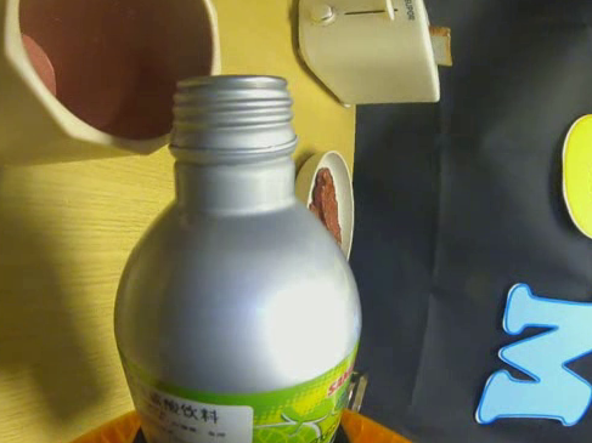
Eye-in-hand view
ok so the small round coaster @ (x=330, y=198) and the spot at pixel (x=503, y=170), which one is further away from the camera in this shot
the spot at pixel (x=503, y=170)
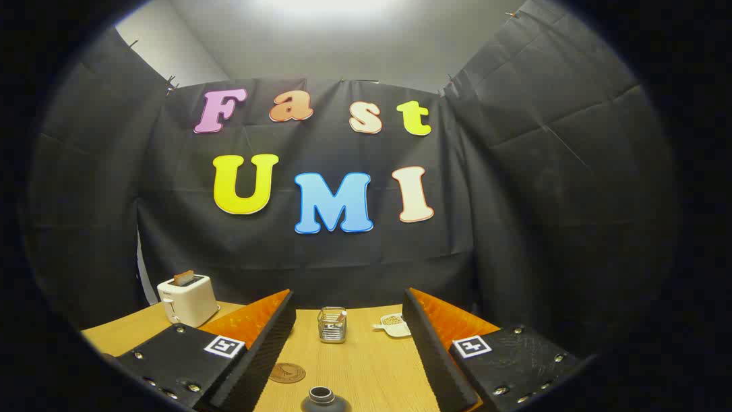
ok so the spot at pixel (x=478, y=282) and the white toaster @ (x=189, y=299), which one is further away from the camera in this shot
the spot at pixel (x=478, y=282)
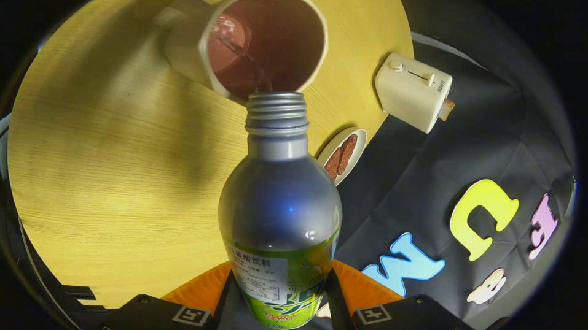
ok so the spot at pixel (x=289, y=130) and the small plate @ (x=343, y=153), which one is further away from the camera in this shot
the small plate @ (x=343, y=153)
